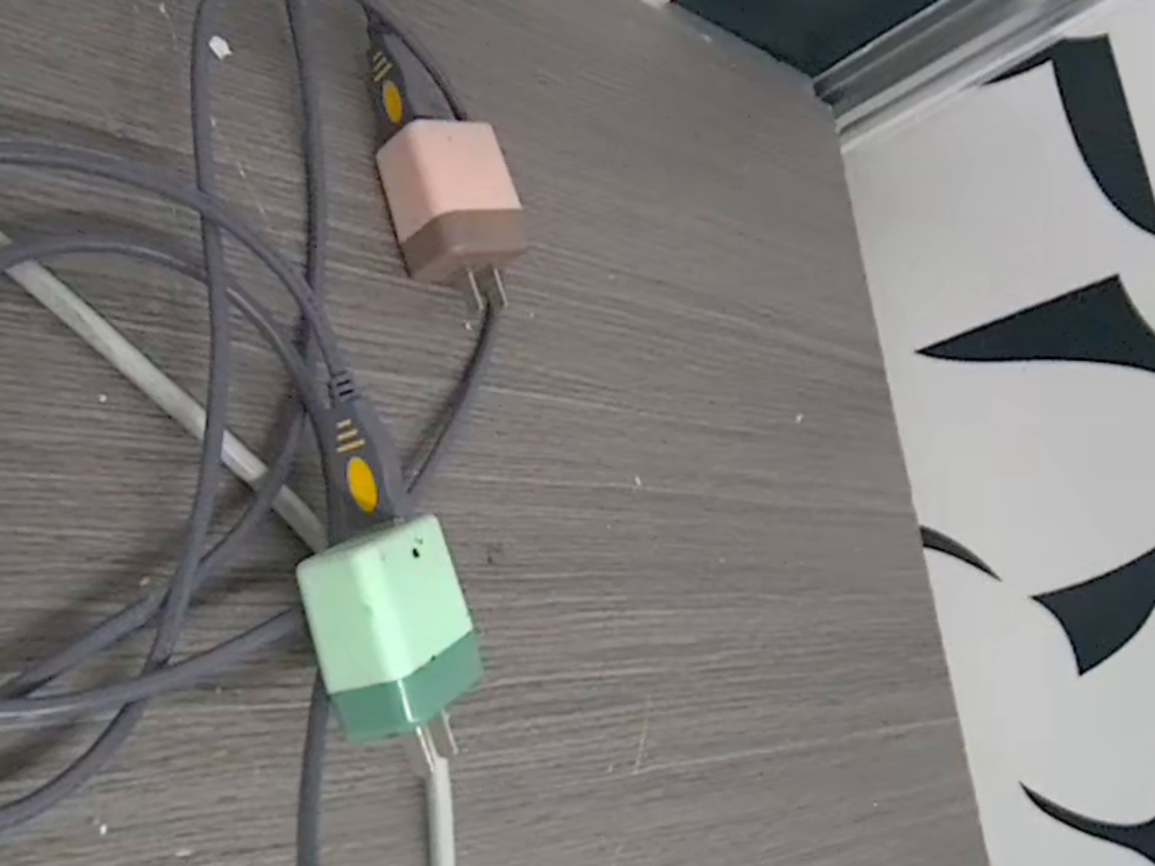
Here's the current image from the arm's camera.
[request] From this photo, how wide is the green charger? Answer in a sentence.
[reply] That'd be about 0.042 meters.
